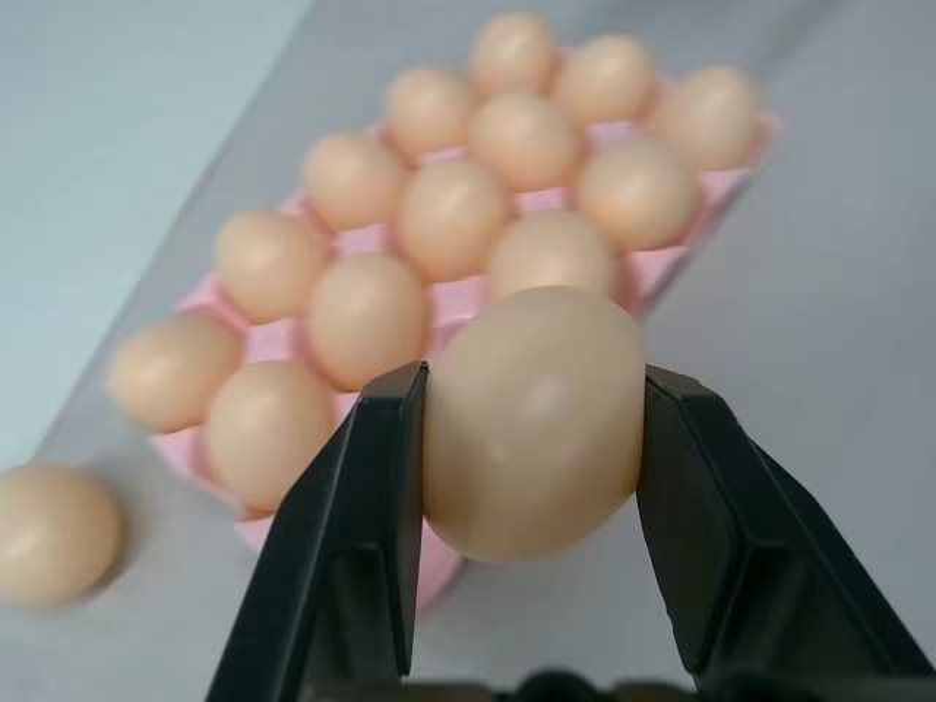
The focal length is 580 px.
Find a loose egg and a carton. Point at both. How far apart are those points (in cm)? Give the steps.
Loose egg: pixel (56, 533), depth ≈ 16.7 cm
Carton: pixel (440, 300), depth ≈ 17.7 cm
Offset across the image ≈ 13.2 cm
Depth offset = 17.7 - 16.7 = 1.0 cm
Distance = sqrt(offset across the image^2 + depth offset^2) = sqrt(13.2^2 + 1.0^2) = 13.2 cm
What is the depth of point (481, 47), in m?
0.240
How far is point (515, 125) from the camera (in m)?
0.196
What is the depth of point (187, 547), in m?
0.184
